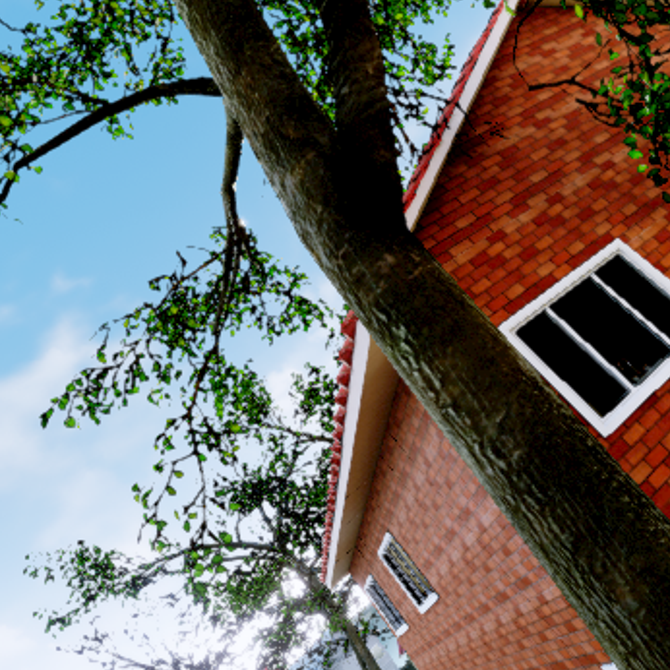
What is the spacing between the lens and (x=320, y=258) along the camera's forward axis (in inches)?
135

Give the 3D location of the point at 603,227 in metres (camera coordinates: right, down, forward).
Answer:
(3.10, -1.25, 6.78)

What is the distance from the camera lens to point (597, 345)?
6.21 meters

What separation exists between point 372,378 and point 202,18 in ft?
13.2

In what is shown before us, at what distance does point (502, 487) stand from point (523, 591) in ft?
18.3

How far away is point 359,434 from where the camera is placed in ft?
26.3

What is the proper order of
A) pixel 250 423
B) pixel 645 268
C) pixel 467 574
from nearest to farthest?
1. pixel 645 268
2. pixel 467 574
3. pixel 250 423

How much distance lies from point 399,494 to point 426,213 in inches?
191

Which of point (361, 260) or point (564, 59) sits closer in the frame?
point (361, 260)

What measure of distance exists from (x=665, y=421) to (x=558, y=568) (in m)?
3.54

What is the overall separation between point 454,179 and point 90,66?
7.42m

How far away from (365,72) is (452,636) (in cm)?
1100

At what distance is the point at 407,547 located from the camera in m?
11.1

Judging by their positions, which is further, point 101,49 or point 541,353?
point 101,49

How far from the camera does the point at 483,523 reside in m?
7.62

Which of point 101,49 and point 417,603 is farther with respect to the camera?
point 417,603

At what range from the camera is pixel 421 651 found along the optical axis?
585 inches

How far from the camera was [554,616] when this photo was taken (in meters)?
7.30

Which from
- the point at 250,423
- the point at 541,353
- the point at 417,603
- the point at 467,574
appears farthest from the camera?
the point at 250,423

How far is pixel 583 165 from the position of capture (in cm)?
728

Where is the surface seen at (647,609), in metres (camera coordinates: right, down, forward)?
(1.29, 1.11, 2.57)

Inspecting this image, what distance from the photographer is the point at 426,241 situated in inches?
260

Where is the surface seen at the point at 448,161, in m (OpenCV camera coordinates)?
(1.39, -2.12, 7.22)
